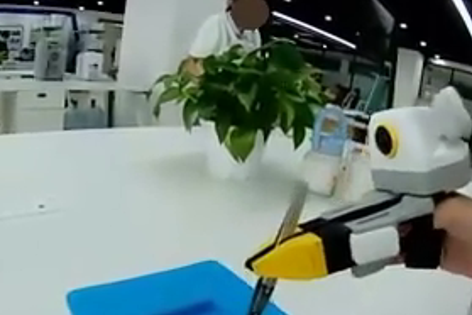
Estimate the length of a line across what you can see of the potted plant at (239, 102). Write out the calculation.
Actual size ~ 22.5 cm
Edges: (217, 56), (262, 147)
Apparent size = sqrt((262 - 217)**2 + (147 - 56)**2) = 102 px
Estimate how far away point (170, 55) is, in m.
3.053
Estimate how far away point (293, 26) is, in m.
4.679
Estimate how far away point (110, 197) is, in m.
0.649
